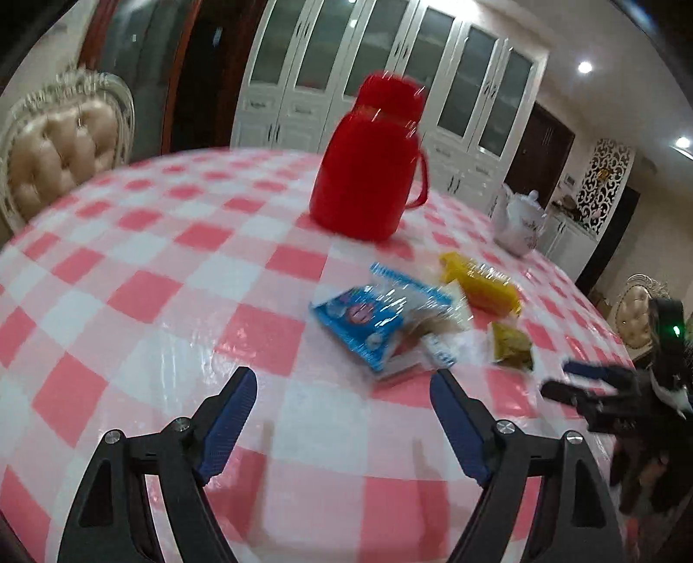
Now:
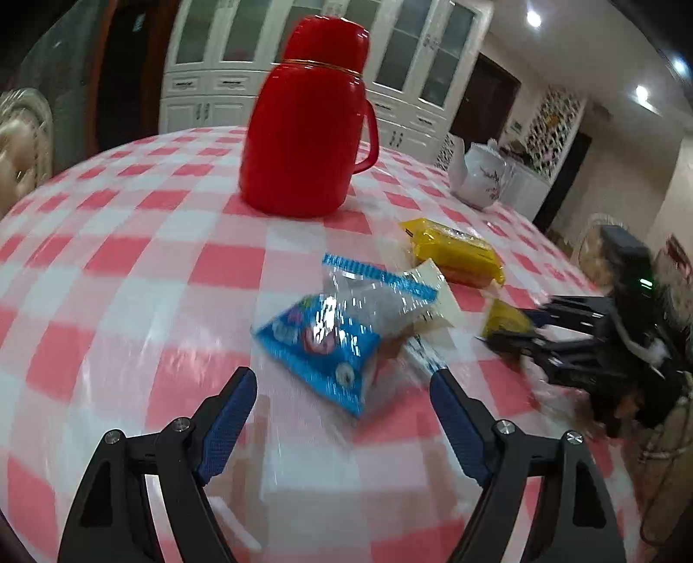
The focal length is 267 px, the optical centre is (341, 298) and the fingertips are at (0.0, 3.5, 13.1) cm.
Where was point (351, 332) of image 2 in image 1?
[383, 313]
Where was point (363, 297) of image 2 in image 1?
[395, 292]
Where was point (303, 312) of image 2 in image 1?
[350, 296]
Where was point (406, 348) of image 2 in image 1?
[423, 341]
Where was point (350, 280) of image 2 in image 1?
[388, 281]
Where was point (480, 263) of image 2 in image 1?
[498, 292]
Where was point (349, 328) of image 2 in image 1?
[382, 311]
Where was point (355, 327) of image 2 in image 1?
[386, 310]
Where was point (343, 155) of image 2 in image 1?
[397, 193]
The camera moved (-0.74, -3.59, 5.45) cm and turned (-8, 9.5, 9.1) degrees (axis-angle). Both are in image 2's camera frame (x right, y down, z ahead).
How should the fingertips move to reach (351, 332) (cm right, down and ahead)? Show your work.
In image 1: (383, 313)
Lens distortion: small
Without the rotation = (383, 313) rotated by (8, -9.5, -9.1) degrees = (337, 272)
Disparity in y = 272 − 332 = -60 px
Pixels from centre = 272 − 298 = -26 px
Depth = (focal length × move down − pixels from centre × move ahead) / disparity = (267 × (-3.59) − (-26) × 5.45) / (-60) = (-958.53 − (-141.7)) / (-60) = -816.83 / (-60) = 13.6 cm
Right of the camera = (x − centre x) × depth / focal length = (351 − 341) × 13.6 / 267 = 0.5 cm
Down from the camera = (y − centre y) × depth / focal length = (332 − 298) × 13.6 / 267 = 1.7 cm
From the fingertips = (right, down, depth) − fingertips = (0.5, 1.7, 13.6) − (0.0, 3.5, 13.1) = (0.5, -1.8, 0.5) cm
If I closed now, would that point be between the fingertips? maybe
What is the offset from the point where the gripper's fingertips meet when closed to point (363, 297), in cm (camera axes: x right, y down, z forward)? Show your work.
In image 1: (395, 292)
Lens distortion: small
Without the rotation = (395, 292) rotated by (8, -9.5, -9.1) degrees = (346, 250)
Disparity in y = 250 − 297 = -47 px
Pixels from centre = 250 − 298 = -48 px
Depth = (focal length × move down − pixels from centre × move ahead) / disparity = (267 × (-3.59) − (-48) × 5.45) / (-47) = (-958.53 − (-261.6)) / (-47) = -696.93 / (-47) = 14.8 cm
Right of the camera = (x − centre x) × depth / focal length = (363 − 341) × 14.8 / 267 = 1.2 cm
Down from the camera = (y − centre y) × depth / focal length = (297 − 298) × 14.8 / 267 = -0.1 cm
From the fingertips = (right, down, depth) − fingertips = (1.2, -0.1, 14.8) − (0.0, 3.5, 13.1) = (1.2, -3.6, 1.7) cm
If I closed now, would that point be between the fingertips? no
